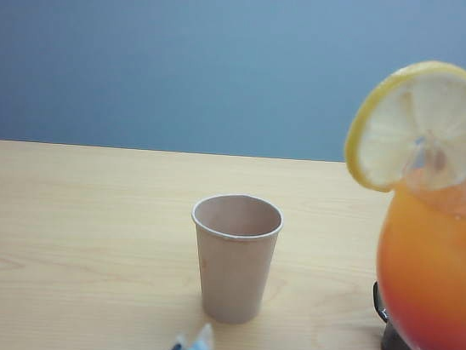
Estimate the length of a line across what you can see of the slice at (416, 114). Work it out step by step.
Real size: about 4.0 cm
Edge pixels: (416, 64), (416, 169)
Size in pixels = 169 - 64 = 105 px
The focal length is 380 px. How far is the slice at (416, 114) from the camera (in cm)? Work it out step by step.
Distance from the camera = focal length * real size / size in pixels = 380 * 4.0 / 105 = 14.5 cm
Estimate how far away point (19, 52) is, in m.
0.662
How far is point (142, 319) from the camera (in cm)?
33.2
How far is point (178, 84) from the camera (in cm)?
66.9
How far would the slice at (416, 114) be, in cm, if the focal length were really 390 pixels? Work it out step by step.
Distance from the camera = focal length * real size / size in pixels = 390 * 4.0 / 105 = 14.9 cm
